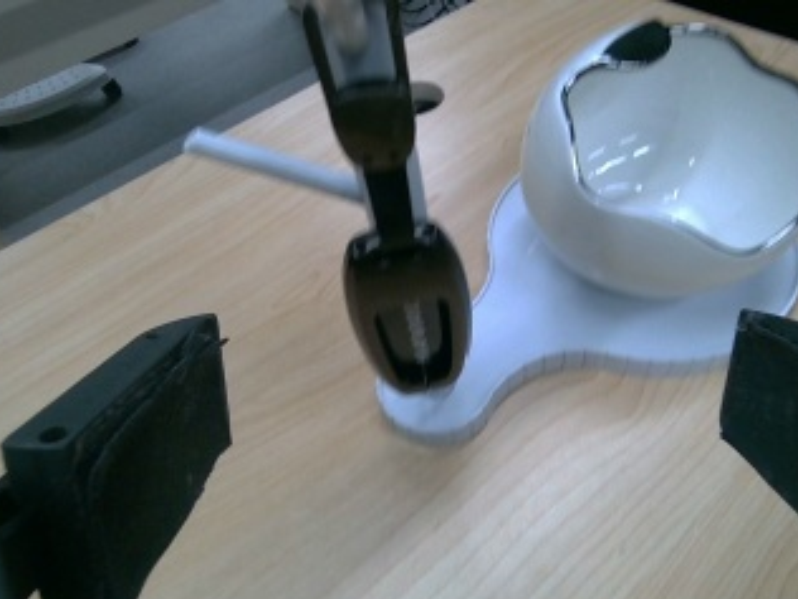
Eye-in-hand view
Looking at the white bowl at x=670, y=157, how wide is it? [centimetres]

12.1

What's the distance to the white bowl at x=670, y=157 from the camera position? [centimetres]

30.1

